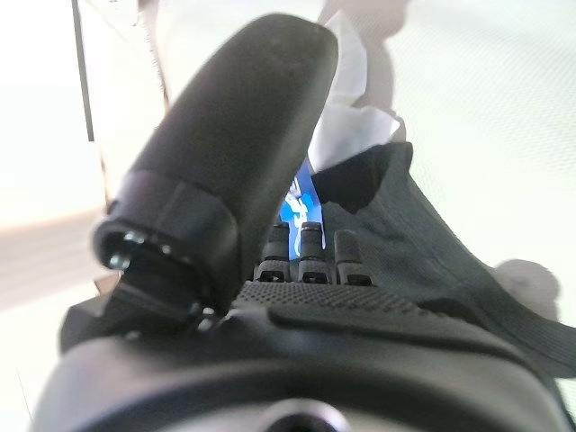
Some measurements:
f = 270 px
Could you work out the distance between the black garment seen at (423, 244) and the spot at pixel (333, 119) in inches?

5.4

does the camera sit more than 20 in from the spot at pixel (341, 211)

Nope.

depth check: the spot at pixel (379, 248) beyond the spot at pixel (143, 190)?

Yep.

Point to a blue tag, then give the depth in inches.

(301, 202), 11.1 in

